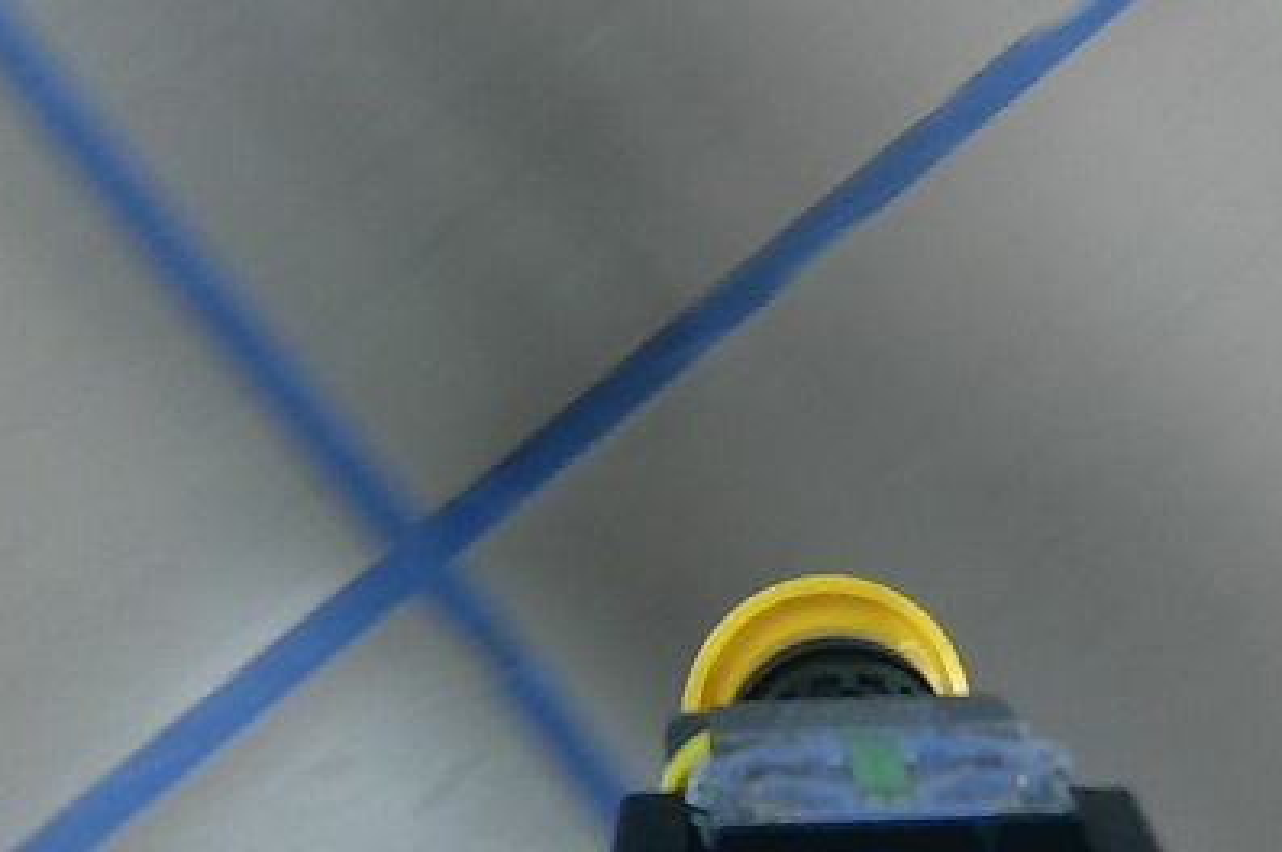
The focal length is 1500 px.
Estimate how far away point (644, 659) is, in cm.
31.5
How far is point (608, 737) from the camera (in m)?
0.31
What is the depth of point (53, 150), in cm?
30.4
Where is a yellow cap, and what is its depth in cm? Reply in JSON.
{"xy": [818, 608], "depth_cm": 20.4}
